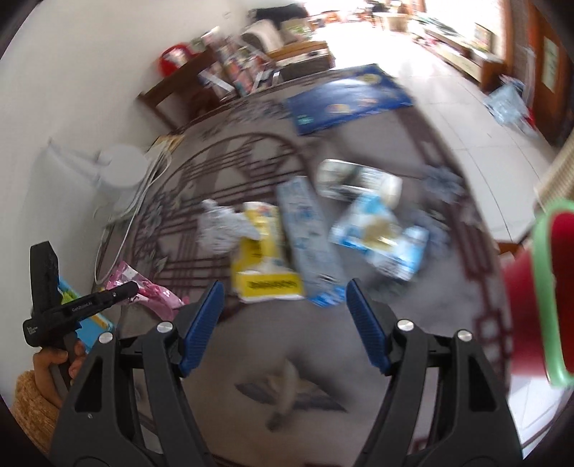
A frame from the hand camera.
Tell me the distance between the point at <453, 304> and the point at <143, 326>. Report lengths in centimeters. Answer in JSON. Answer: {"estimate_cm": 46.6}
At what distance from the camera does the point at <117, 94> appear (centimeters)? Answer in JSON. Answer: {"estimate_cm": 56.5}
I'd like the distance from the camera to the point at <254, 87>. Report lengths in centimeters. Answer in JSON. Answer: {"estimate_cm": 122.7}
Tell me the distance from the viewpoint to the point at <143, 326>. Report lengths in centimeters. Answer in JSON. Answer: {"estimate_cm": 30.7}
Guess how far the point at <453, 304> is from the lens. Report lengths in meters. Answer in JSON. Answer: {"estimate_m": 0.174}
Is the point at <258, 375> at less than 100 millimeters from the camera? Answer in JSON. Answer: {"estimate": false}
